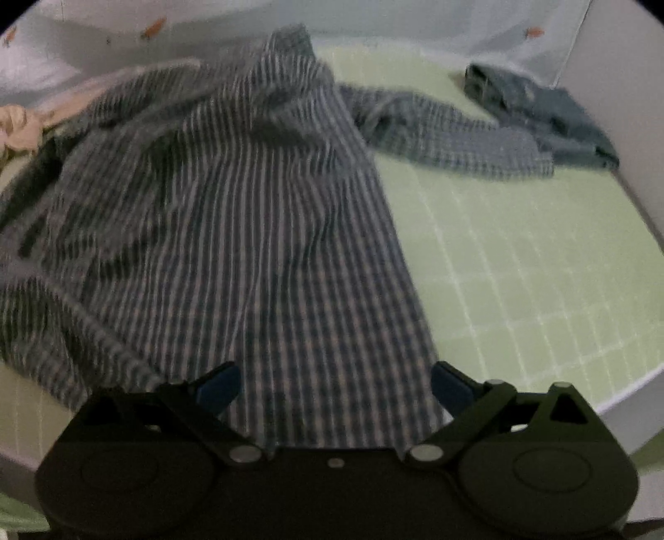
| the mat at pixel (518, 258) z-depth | 9.7 in |
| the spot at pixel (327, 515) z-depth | 1.5 in |
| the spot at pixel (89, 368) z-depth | 6.1 in |
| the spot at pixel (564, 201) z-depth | 12.2 in |
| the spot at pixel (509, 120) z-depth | 15.1 in |
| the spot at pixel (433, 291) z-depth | 8.6 in |
